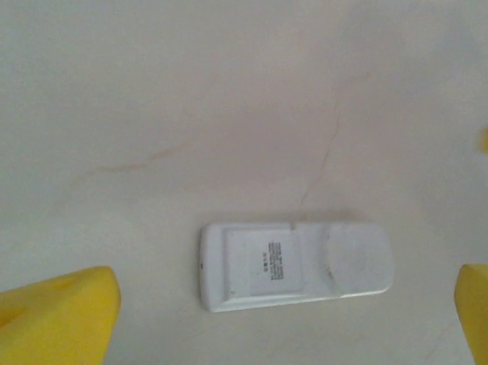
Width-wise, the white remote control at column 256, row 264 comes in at 5.3 centimeters.
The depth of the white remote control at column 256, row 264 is 22.2 centimeters.
